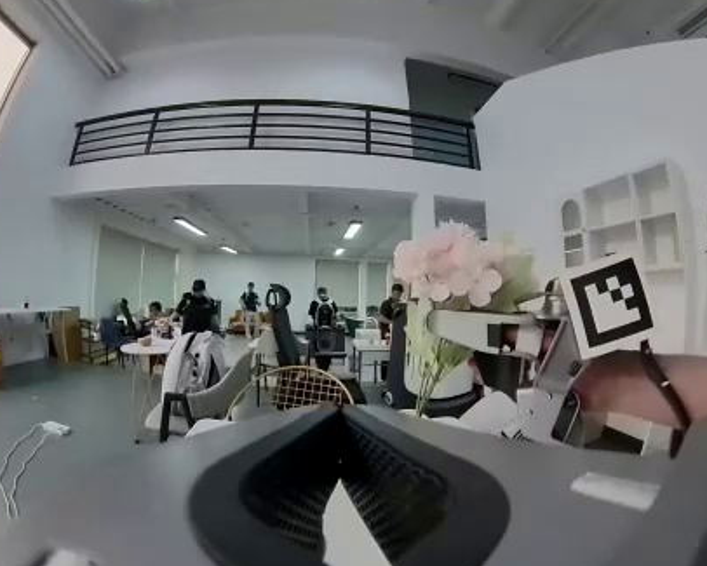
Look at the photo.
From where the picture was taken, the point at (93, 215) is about 3.44 meters away.
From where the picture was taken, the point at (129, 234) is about 4.57 meters away.
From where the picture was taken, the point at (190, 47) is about 2.94 meters away.
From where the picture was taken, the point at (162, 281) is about 5.98 meters away.
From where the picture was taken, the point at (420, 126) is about 3.49 meters away.
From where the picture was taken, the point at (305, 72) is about 3.32 meters away.
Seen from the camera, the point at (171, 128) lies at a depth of 2.96 meters.
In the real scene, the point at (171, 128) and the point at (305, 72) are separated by 2.18 meters, point to point.
